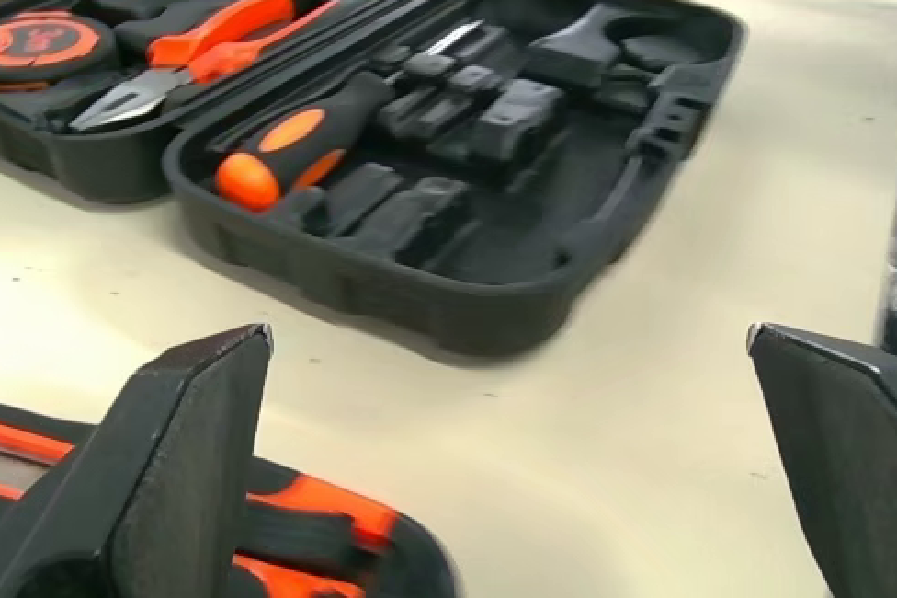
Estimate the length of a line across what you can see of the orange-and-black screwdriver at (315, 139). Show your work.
Physical size ~ 2.3 cm
Edge pixels: (298, 109), (332, 168)
Apparent size = sqrt((332 - 298)**2 + (168 - 109)**2) = 68 px
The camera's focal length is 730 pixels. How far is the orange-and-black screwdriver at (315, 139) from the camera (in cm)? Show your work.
Depth = focal length * physical size / apparent size = 730 * 2.3 / 68 = 24.7 cm
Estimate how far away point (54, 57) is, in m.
0.27
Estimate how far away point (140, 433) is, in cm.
6.8
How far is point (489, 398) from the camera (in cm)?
19.1
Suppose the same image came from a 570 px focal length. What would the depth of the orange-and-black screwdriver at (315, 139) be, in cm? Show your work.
Depth = focal length * physical size / apparent size = 570 * 2.3 / 68 = 19.3 cm
